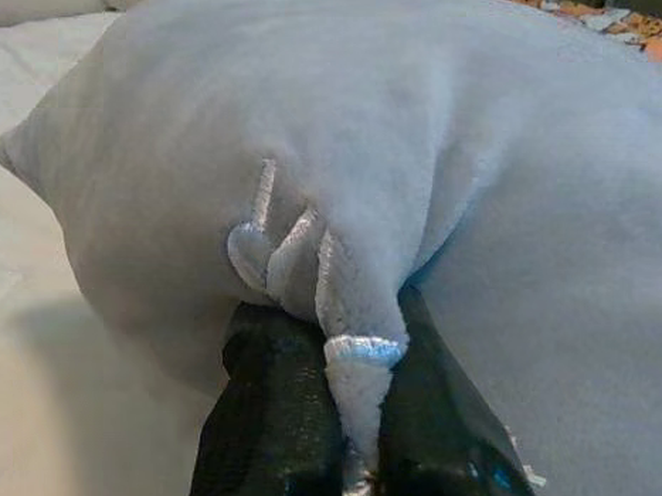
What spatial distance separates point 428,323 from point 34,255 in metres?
0.409

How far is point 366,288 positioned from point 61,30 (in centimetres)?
97.0

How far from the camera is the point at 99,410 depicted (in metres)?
0.306

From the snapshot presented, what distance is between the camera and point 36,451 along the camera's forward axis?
279 millimetres

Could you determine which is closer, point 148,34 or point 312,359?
point 312,359

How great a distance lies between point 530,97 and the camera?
0.125 meters

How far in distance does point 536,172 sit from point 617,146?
0.069 feet

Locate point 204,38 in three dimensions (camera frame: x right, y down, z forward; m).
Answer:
(-0.033, -0.055, 0.154)

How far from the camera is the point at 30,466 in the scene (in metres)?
0.272

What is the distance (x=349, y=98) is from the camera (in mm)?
99

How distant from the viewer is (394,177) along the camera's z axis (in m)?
0.090

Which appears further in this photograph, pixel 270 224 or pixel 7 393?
pixel 7 393

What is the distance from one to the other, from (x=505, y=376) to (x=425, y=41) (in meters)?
0.077

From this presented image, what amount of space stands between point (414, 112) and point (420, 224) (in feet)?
0.079

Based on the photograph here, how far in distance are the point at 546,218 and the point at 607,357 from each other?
0.087ft

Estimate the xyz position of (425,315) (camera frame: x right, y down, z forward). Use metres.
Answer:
(0.013, 0.009, 0.082)

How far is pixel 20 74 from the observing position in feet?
2.420

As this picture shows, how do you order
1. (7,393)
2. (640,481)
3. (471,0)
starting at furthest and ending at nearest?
1. (7,393)
2. (471,0)
3. (640,481)

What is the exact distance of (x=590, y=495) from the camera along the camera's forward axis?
0.272ft

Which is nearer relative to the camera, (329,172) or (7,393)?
(329,172)

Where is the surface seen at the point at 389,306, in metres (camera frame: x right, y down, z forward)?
(0.007, 0.007, 0.071)

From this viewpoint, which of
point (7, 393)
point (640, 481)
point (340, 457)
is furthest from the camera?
point (7, 393)

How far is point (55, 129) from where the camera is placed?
0.755ft
